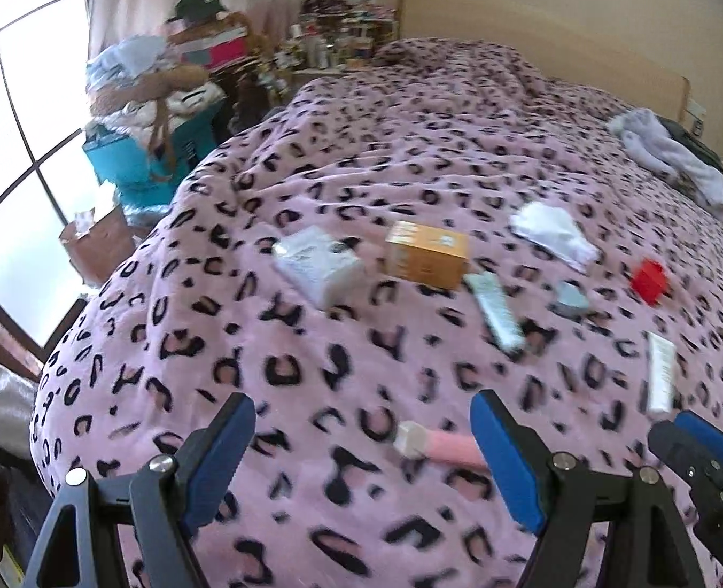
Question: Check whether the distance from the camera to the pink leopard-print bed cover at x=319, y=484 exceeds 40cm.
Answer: No.

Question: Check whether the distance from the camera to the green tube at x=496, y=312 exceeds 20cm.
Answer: Yes.

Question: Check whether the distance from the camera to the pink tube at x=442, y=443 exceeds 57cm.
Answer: No.

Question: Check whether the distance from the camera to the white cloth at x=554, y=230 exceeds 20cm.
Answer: Yes.

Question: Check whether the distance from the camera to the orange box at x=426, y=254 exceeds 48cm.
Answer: No.

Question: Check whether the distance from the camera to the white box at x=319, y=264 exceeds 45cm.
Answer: No.

